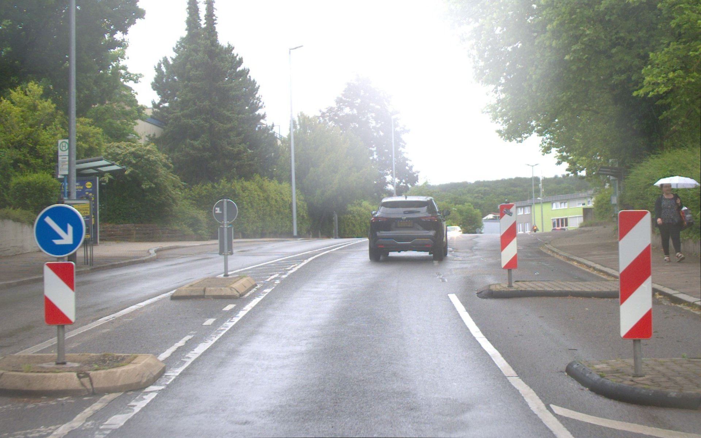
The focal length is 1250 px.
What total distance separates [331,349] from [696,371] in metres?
3.99

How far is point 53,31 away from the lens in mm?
31939

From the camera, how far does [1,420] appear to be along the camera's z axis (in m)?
10.0

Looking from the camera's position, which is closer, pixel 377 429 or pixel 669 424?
pixel 377 429

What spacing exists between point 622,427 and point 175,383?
359 cm

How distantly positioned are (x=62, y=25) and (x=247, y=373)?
26.0 m

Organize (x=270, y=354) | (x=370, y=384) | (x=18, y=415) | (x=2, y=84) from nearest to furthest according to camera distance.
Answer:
(x=18, y=415)
(x=370, y=384)
(x=270, y=354)
(x=2, y=84)

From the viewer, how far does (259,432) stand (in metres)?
8.33

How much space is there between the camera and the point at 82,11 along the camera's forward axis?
29242mm

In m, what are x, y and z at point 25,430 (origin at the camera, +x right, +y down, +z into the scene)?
(-2.10, 1.40, 8.14)

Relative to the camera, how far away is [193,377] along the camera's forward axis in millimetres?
10407

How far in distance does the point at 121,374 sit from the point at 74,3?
22129 millimetres

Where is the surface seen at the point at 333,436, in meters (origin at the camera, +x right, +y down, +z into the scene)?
(-0.10, 1.44, 8.16)

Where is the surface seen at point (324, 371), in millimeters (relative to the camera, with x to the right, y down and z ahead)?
(-209, 1379, 11071)

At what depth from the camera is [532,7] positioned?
38.6m

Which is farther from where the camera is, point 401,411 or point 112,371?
point 112,371

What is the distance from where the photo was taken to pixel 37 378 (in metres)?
9.85

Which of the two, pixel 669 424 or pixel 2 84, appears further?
pixel 2 84

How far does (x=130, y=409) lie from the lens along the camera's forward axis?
1001 cm

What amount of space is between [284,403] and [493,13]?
112ft

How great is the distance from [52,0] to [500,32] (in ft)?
51.2

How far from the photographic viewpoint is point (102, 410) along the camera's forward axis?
990 centimetres

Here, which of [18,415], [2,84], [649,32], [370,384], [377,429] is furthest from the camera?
[649,32]
